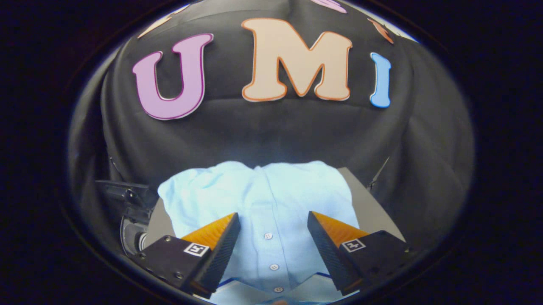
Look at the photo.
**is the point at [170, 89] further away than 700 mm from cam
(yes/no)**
No

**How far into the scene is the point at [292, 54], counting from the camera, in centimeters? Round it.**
26

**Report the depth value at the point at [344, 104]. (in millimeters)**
378

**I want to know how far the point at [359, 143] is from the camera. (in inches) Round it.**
19

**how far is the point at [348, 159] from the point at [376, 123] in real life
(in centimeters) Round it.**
21

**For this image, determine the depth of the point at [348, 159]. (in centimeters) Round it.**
53

